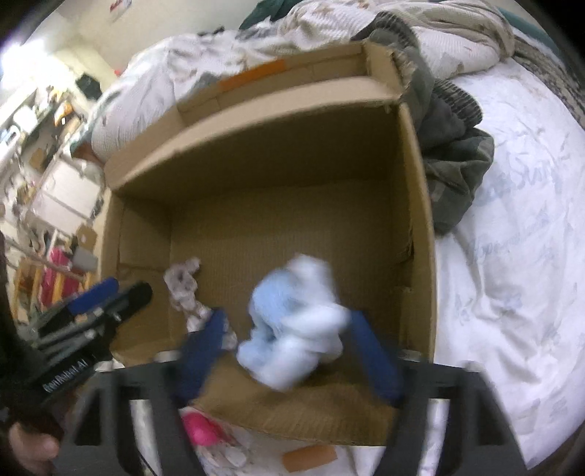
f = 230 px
From the viewpoint of this shot, is the box at pixel (255,164) under 13 inches away? Answer yes or no.
yes

which one closer to camera, point (289,230) or point (370,356)?
point (370,356)

From this vantage point, how far off is point (277,399)? Measure in inches. Roughly is fine. Just the number.
5

Range to point (358,179)? Measure in inches. Roughly is fine. Just the number.
8

Which is the far one, point (243,156) or point (364,221)?
point (364,221)

